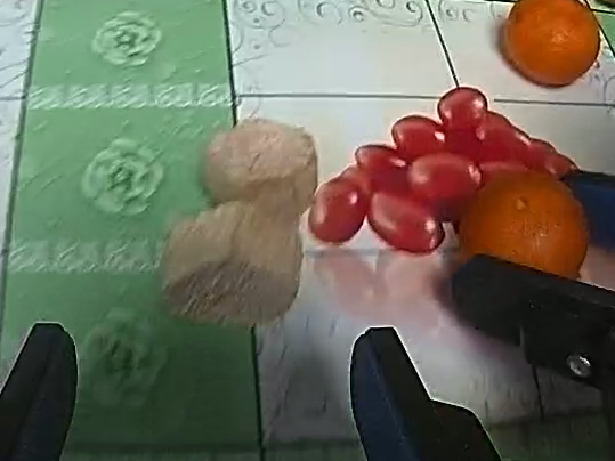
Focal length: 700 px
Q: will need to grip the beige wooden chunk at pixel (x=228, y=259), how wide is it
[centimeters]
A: 2.9 centimetres
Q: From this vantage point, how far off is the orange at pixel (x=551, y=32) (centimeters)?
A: 19.0 centimetres
